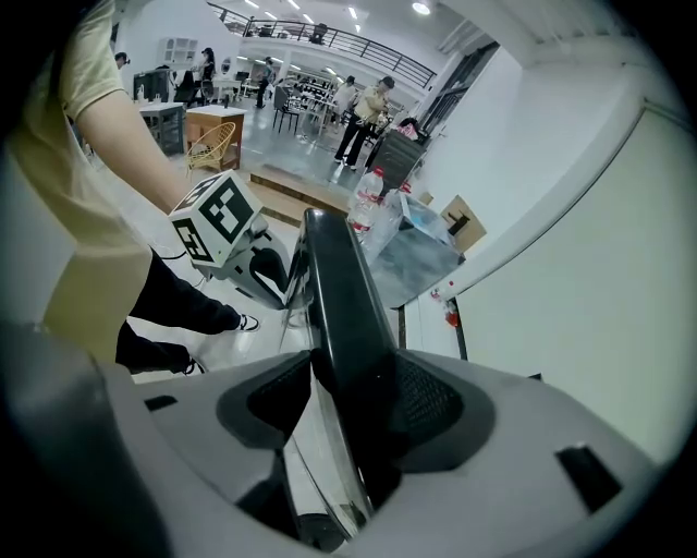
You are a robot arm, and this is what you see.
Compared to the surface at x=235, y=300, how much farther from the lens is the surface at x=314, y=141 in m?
1.826 meters.

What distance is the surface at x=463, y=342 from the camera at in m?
1.090 meters.

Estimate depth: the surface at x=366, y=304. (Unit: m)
0.117 meters.

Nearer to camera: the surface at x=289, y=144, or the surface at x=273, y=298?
The surface at x=273, y=298.

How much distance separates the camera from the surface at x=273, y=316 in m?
1.093 meters.

